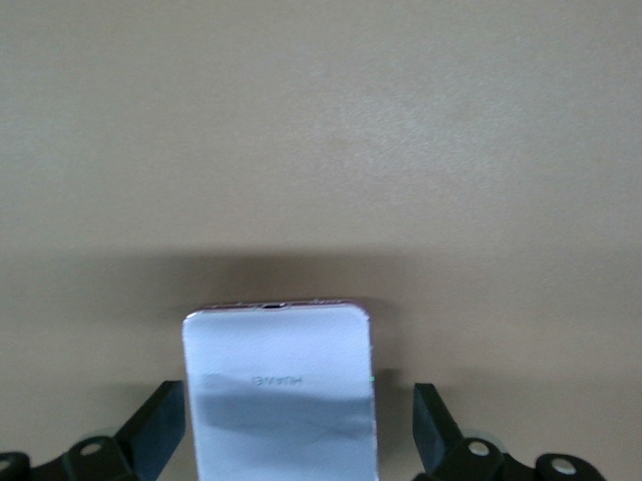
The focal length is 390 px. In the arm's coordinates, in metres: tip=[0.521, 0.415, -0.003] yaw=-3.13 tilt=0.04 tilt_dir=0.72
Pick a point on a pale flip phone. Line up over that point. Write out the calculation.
Pale flip phone: pixel (280, 391)
Where the gripper would land: (299, 391)
Gap right in the image ≈ -0.004 m
Gap up in the image ≈ 0.013 m
Image right, in the arm's axes = (cos(yaw), sin(yaw)) = (cos(-3.13), sin(-3.13)) = (-1.000, -0.012)
Image up, in the arm's axes = (-sin(yaw), cos(yaw)) = (0.012, -1.000)
Move = gap right × image right + gap up × image up = -0.004 × (-1.000, -0.012) + 0.013 × (0.012, -1.000) = (0.004, -0.013) m
Goal = tip + move = (0.521, 0.415) + (0.004, -0.013) = (0.525, 0.402) m
Length of the move = √(0.004² + (-0.013)²) = 0.014 m
Already lined up (within 0.02 m)? 0.014 < 0.02, so yes
